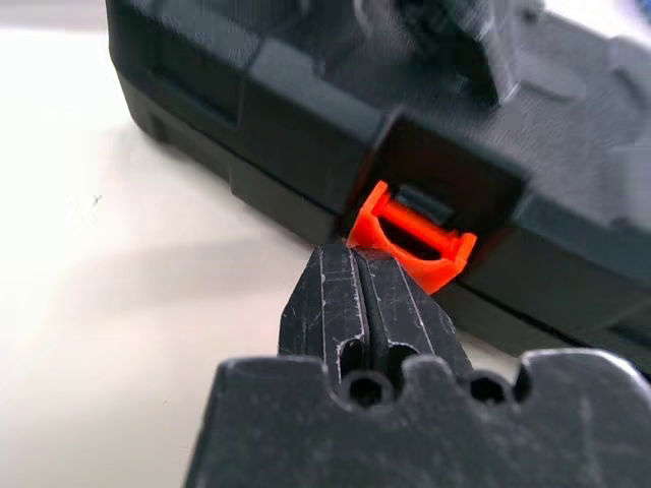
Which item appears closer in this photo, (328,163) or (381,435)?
(381,435)

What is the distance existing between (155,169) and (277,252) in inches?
2.21

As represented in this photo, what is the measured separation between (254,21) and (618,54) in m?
0.130

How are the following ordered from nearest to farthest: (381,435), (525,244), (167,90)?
(381,435) → (525,244) → (167,90)

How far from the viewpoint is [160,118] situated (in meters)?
0.136

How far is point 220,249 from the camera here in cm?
13.8

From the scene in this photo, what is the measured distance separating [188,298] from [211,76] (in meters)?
0.066

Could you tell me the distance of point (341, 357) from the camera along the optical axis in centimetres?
6.0

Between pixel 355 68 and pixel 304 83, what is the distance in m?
0.015

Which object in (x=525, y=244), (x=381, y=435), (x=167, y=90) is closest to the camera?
(x=381, y=435)

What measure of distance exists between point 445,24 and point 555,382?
3.60 inches

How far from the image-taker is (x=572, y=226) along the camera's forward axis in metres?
0.092

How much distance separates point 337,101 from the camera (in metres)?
0.099

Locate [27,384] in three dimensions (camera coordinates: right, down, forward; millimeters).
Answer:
(-76, 37, 104)

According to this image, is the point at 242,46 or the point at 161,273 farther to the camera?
the point at 161,273

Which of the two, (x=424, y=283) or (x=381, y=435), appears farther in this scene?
(x=424, y=283)

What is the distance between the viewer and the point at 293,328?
67 mm

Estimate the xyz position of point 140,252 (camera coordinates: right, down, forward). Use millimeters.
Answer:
(-58, 3, 130)

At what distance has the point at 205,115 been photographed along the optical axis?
11.9 cm

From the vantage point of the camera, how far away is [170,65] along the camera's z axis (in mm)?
115

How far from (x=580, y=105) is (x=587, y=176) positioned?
3.1 centimetres

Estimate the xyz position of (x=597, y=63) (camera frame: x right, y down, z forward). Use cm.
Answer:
(9.4, -6.0, 13.5)

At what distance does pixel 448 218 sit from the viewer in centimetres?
10.4
